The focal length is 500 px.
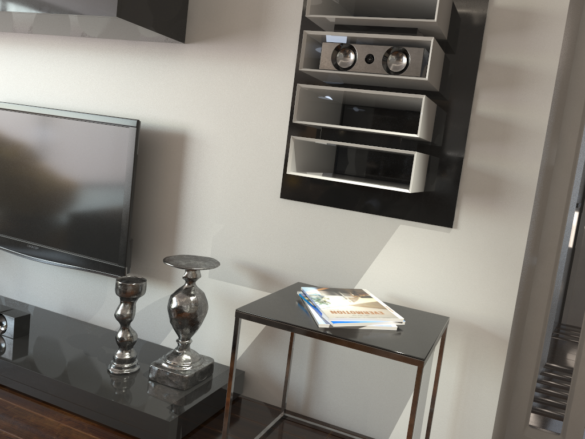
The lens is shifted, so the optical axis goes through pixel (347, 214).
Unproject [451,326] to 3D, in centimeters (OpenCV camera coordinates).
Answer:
(38, 41, 184)

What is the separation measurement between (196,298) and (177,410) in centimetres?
41

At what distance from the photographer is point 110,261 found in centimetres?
220

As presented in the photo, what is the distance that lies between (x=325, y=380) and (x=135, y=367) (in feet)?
2.52

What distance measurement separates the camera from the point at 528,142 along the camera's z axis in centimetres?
171

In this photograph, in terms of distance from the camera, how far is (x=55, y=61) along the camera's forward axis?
2415 millimetres

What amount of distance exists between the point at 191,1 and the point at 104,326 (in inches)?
61.2

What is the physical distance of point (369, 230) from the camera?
1927mm

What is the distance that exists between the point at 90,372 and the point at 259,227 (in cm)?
86

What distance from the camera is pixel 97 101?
2341 millimetres

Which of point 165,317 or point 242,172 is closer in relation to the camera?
point 242,172

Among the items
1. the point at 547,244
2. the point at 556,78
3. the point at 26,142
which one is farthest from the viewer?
the point at 26,142

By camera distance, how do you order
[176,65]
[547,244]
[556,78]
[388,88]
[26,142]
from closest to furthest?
[556,78] → [388,88] → [547,244] → [176,65] → [26,142]

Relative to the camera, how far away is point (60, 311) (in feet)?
8.22

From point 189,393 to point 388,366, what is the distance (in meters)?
0.76

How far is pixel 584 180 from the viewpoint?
1.93m

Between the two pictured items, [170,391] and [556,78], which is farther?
[170,391]

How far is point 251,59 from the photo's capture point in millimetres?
2053

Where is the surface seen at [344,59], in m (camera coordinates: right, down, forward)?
(-0.01, -0.53, 1.73)

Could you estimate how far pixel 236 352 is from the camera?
5.18 ft

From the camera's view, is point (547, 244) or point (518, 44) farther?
point (547, 244)

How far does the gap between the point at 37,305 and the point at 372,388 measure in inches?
70.4

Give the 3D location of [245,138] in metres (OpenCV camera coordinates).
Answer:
(-0.42, -0.31, 2.09)
